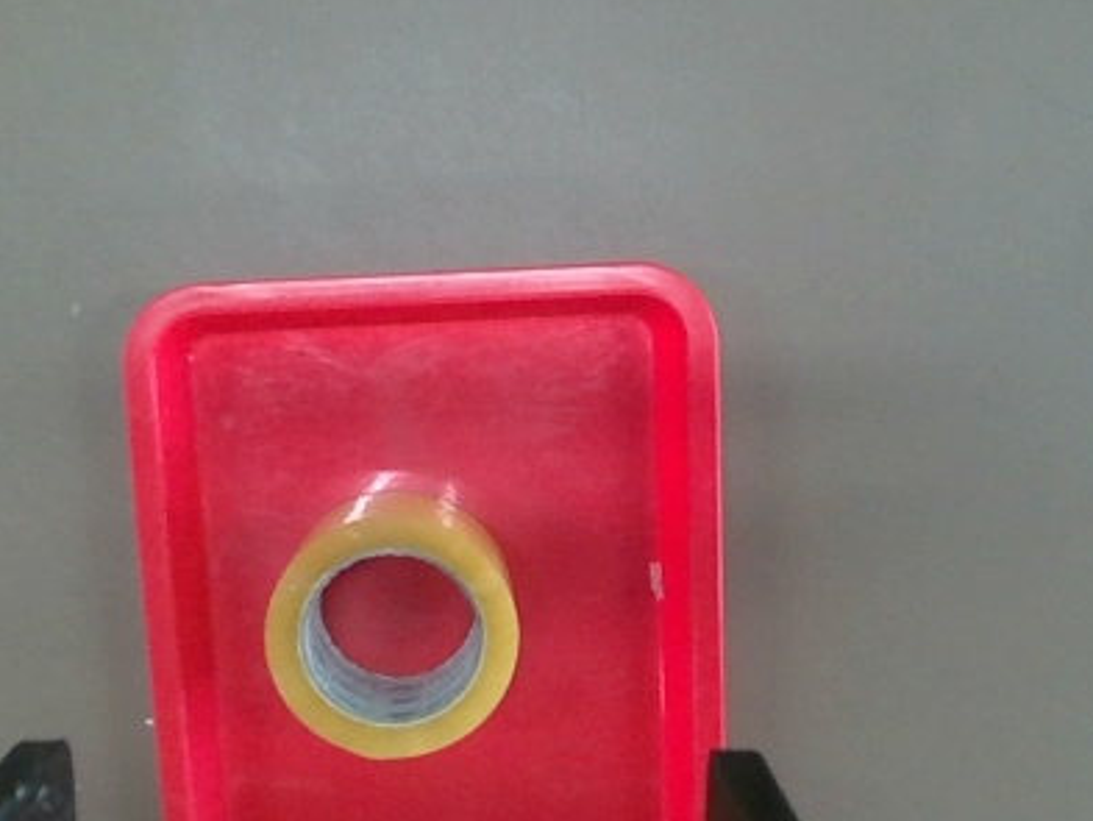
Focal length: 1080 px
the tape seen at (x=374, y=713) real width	4.6 in
